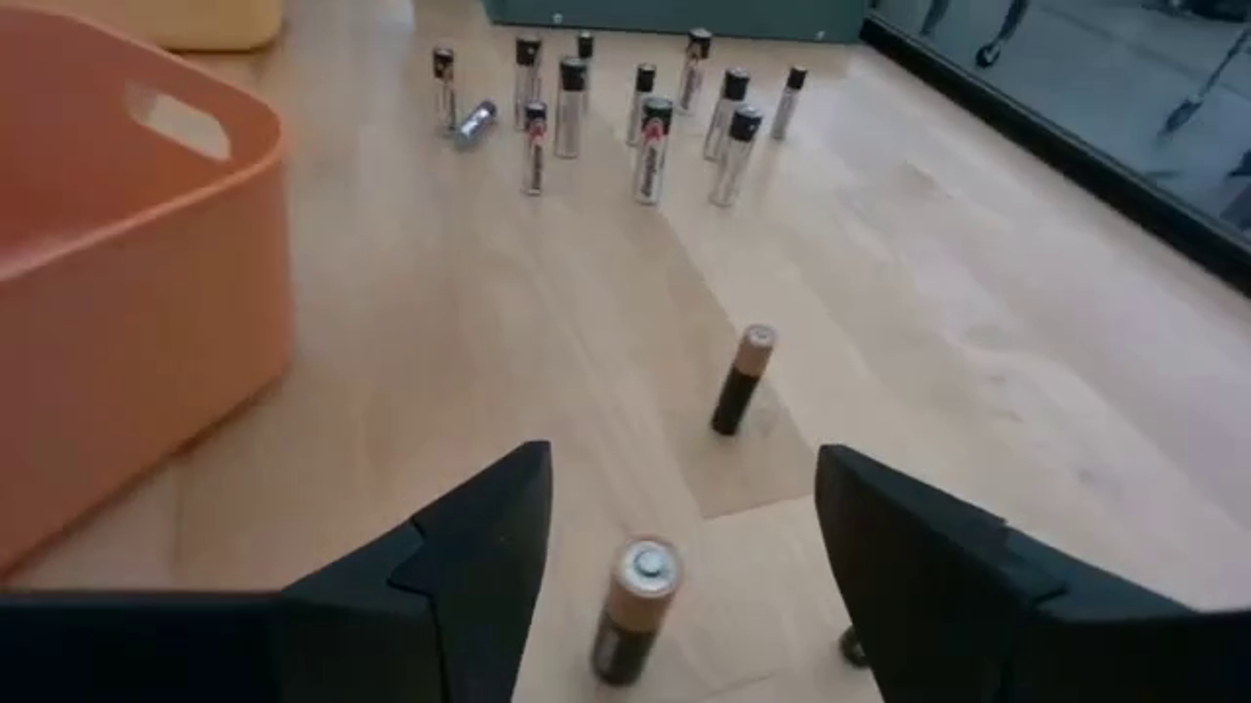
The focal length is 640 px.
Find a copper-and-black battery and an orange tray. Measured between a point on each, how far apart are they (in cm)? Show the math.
Copper-and-black battery: pixel (646, 578), depth ≈ 12.4 cm
Orange tray: pixel (145, 266), depth ≈ 13.4 cm
Gap across the image ≈ 12.3 cm
Depth gap = 13.4 - 12.4 = 1.0 cm
Straight-line distance = √(gap across the image² + depth gap²) = √(12.3² + 1.0²) = 12.3 cm
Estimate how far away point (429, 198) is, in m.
0.295
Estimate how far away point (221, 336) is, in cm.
16.5
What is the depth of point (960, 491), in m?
0.213
